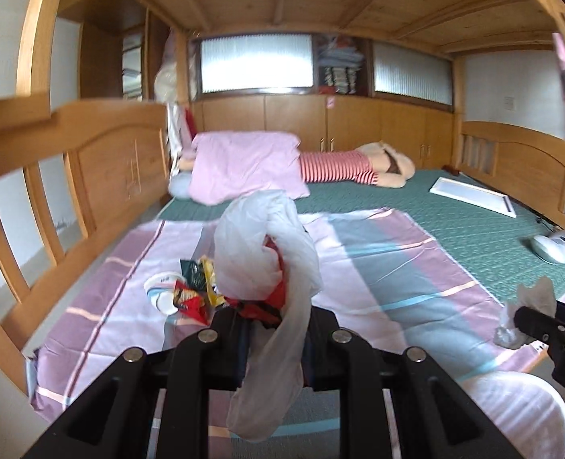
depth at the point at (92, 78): 148.9 centimetres
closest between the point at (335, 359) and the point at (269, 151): The point at (335, 359)
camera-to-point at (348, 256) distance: 59.6 centimetres
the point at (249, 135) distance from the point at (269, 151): 19.0 centimetres
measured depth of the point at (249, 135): 117.5 centimetres
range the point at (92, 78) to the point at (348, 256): 265.4 centimetres
